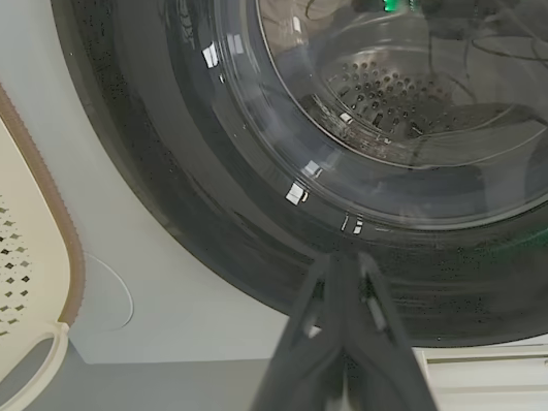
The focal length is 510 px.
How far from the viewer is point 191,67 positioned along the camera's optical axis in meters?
0.336

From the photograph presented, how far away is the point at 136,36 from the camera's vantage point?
1.058 ft

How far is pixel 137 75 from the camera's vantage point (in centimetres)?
33.5

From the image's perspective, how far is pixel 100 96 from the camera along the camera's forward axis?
349mm

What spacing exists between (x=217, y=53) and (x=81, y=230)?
0.231m

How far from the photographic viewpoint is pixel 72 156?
0.438m

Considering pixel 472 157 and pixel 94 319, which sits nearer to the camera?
pixel 472 157

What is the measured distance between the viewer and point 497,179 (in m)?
0.341

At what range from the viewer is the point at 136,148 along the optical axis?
361 millimetres

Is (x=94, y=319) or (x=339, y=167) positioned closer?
(x=339, y=167)

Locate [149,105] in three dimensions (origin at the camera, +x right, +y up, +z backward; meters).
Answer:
(-0.081, 0.066, -0.344)

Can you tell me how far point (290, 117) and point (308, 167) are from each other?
4.1cm

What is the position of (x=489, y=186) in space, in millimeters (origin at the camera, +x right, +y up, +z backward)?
(155, 13, -344)

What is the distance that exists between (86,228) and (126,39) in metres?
0.214

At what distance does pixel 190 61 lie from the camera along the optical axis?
13.18 inches

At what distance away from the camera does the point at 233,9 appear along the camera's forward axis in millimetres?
339

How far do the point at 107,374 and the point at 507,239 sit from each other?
1.693 feet

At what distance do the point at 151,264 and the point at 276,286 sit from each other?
146mm

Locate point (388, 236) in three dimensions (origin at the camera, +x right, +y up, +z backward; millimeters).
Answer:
(84, -24, -364)

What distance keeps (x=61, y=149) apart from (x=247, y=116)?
16.9 centimetres
